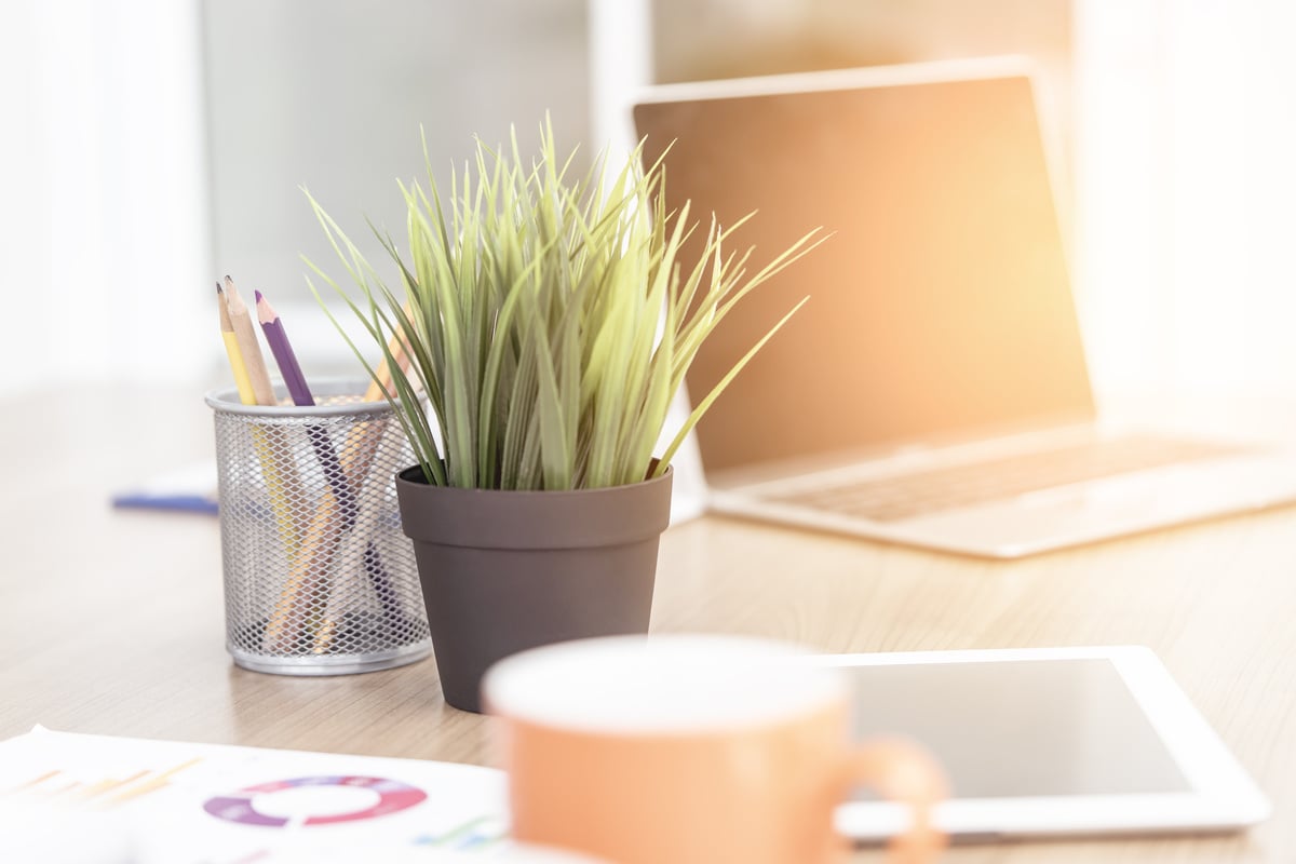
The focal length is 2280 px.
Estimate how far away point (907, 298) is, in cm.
131.4
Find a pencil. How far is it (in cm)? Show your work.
Location: (258, 433)
Opposite edges: (216, 283), (289, 552)
Apparent size = √((289 − 216)² + (552 − 283)²) = 279 px
True size ≈ 11.0 cm
Depth = focal length × true size ÷ apparent size = 2280 × 11.0 ÷ 279 = 89.9 cm
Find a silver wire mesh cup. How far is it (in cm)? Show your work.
Location: (315, 537)
Opposite edges: (279, 391), (338, 674)
Apparent size = √((338 − 279)² + (674 − 391)²) = 289 px
True size ≈ 11.4 cm
Depth = focal length × true size ÷ apparent size = 2280 × 11.4 ÷ 289 = 89.9 cm
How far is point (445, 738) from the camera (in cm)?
82.6
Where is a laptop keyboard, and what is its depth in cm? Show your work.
Location: (1002, 475)
Opposite edges: (772, 499), (1246, 448)
Apparent size = √((1246 − 772)² + (499 − 448)²) = 477 px
True size ≈ 25.7 cm
Depth = focal length × true size ÷ apparent size = 2280 × 25.7 ÷ 477 = 122.8 cm
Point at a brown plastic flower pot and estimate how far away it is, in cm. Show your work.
Location: (529, 567)
Opposite edges: (422, 591), (659, 539)
Apparent size = √((659 − 422)² + (591 − 539)²) = 243 px
True size ≈ 8.8 cm
Depth = focal length × true size ÷ apparent size = 2280 × 8.8 ÷ 243 = 82.6 cm
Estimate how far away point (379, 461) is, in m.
0.903
